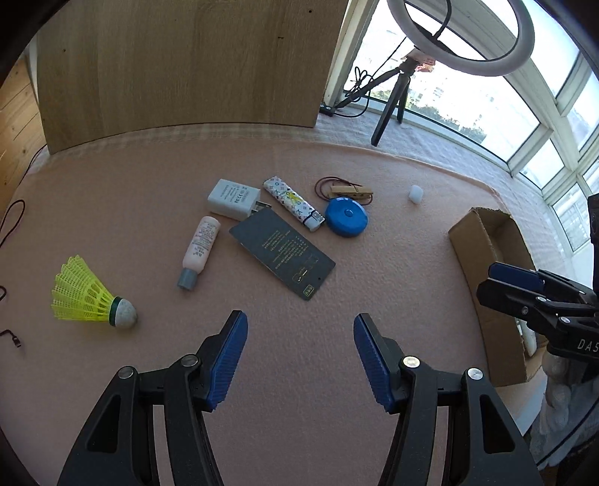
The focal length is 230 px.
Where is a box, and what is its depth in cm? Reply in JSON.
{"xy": [487, 237], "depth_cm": 22.7}
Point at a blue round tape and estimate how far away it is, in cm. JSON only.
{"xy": [346, 217], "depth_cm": 25.0}
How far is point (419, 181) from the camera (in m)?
0.35
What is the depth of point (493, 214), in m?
0.28
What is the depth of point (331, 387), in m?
0.17
